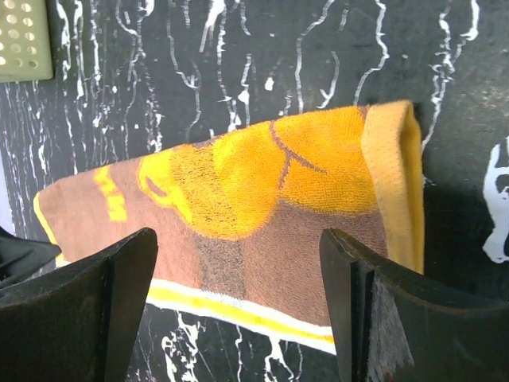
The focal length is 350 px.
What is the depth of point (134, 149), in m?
0.311
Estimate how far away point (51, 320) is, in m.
0.070
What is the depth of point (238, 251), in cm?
22.9
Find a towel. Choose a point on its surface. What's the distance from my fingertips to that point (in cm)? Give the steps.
Where the fingertips would meet: at (237, 234), depth ~ 14.9 cm
Towel: at (238, 195), depth ~ 21.4 cm
Ahead = object depth - fingertip depth = 21.4 - 14.9 = 6.5 cm
Right of the fingertips ~ -0.3 cm
Down from the fingertips ~ -1.7 cm
Straight-line distance = sqrt(ahead**2 + right**2 + down**2) = sqrt(6.5**2 + (-0.3)**2 + (-1.7)**2) = 6.7 cm
